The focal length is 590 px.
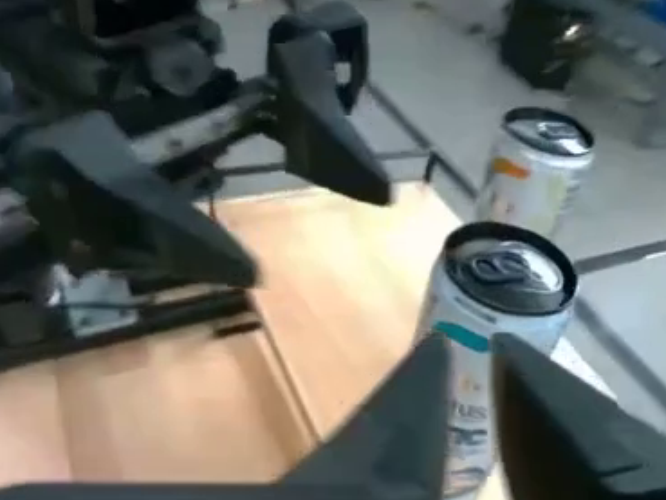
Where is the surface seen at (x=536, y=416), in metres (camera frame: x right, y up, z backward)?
(0.027, -0.022, -0.073)

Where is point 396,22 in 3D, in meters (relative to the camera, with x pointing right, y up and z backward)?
(0.430, 1.515, -3.914)

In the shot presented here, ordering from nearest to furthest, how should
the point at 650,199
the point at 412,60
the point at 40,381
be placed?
the point at 40,381 → the point at 650,199 → the point at 412,60

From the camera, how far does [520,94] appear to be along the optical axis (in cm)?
324.4

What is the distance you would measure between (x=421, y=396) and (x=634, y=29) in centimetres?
360.9

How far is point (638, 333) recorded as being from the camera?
182.1 cm

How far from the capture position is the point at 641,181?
2639 millimetres

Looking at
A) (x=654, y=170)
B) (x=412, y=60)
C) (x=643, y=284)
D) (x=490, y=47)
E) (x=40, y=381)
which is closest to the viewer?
(x=40, y=381)

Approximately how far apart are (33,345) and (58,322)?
0.026m

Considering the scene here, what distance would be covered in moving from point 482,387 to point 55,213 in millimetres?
168

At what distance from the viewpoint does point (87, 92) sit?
235 millimetres

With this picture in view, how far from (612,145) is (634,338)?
1456mm

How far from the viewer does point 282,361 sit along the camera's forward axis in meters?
0.376

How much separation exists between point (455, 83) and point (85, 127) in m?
3.256

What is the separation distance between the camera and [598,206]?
95.10 inches

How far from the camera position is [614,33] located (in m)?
3.123

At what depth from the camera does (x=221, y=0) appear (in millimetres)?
3644

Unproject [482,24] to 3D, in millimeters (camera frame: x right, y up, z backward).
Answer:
(1070, 1610, -4089)

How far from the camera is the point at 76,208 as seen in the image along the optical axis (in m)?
0.201

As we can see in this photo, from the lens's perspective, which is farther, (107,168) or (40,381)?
(40,381)

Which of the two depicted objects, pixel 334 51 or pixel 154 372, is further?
pixel 154 372

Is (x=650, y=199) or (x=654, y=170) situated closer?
(x=650, y=199)

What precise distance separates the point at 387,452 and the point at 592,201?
2644 mm
